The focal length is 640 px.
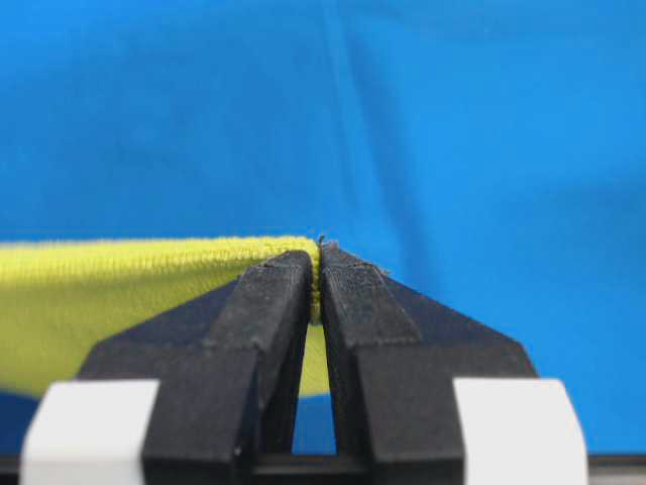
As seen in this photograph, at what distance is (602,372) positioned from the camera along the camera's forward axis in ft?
0.89

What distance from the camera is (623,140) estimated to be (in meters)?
0.30

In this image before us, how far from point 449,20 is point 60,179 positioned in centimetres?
21.8

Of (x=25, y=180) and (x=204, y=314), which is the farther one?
(x=25, y=180)

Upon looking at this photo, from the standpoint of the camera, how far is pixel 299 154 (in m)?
0.32

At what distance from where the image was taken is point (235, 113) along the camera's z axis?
33.3cm

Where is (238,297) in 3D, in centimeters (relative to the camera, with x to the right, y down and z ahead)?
(-1.2, 0.9, 10.3)

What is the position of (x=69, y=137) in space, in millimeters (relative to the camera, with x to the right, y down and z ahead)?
(-128, -53, 339)

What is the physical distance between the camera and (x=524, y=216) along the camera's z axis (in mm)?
297

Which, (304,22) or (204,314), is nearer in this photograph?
(204,314)

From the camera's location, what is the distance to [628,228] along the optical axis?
11.44 inches

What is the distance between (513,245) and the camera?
294mm

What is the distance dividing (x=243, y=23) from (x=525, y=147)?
16.3 cm

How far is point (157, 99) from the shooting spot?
0.34 m

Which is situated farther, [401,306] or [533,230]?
[533,230]

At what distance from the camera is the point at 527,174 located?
30.4 cm

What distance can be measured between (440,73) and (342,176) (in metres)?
0.07

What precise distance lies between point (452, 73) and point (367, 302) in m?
0.25

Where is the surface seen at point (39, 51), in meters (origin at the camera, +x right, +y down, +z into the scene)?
(-0.152, -0.105, 0.358)

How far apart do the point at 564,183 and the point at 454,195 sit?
0.168 feet

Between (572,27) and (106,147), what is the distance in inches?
9.76
